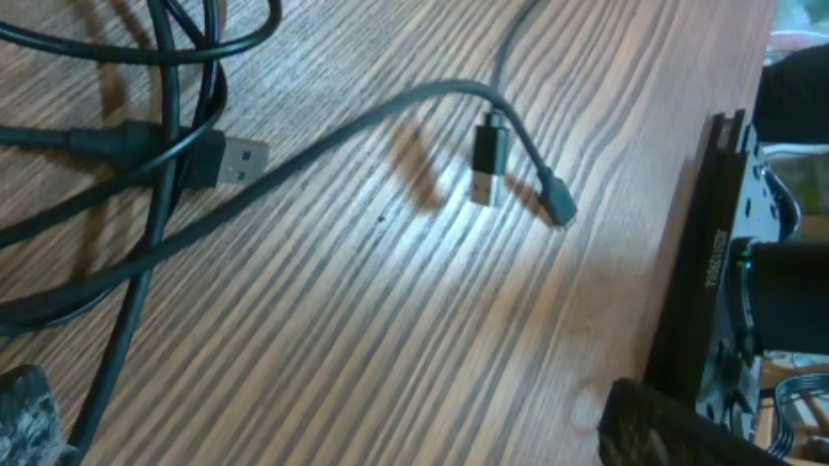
depth from camera for the small plug near 490,141
Use meters. Reply in plain English.
Answer: Maybe 0.237 m.
need to line the fingers up with the small plug near 490,141, which way, left or right? Reply in plain English.
Answer: Right, that's it.
